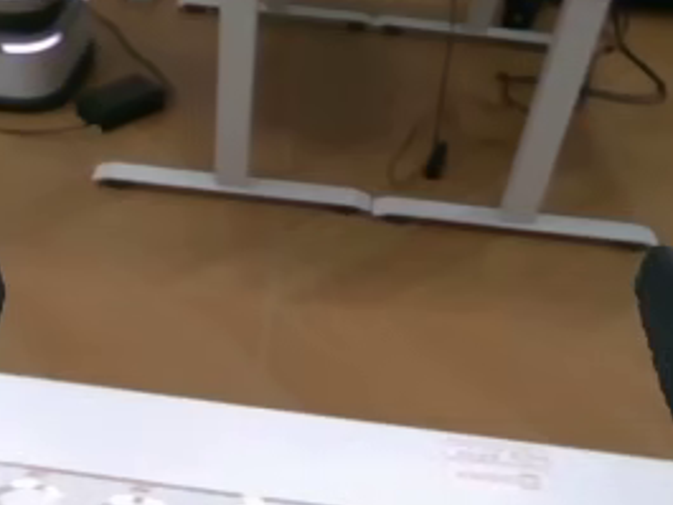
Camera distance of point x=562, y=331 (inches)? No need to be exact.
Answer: 61
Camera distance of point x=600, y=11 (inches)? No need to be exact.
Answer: 58
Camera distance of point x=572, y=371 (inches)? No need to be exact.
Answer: 58
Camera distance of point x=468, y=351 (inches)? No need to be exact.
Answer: 58
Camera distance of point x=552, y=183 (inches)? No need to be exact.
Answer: 77
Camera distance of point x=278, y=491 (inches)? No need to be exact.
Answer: 14
